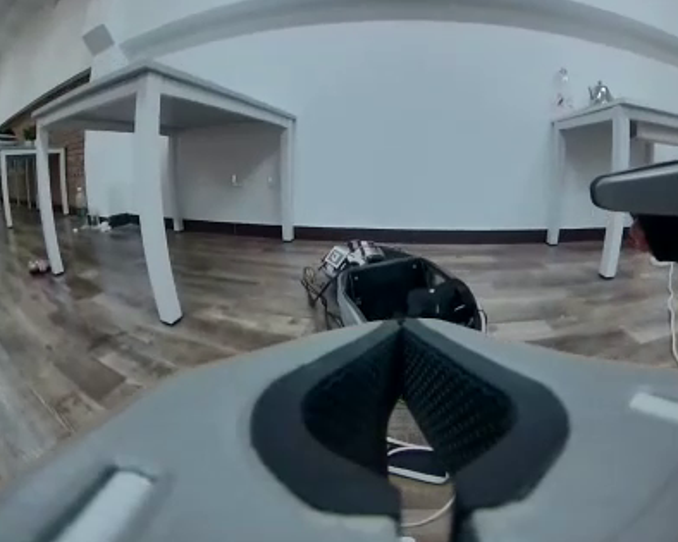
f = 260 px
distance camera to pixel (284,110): 49.4 in
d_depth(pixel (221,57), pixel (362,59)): 8.0 in
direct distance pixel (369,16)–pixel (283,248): 57.6 in
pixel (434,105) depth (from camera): 45.4 in
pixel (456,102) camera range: 43.7 in
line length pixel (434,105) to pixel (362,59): 20.1 in
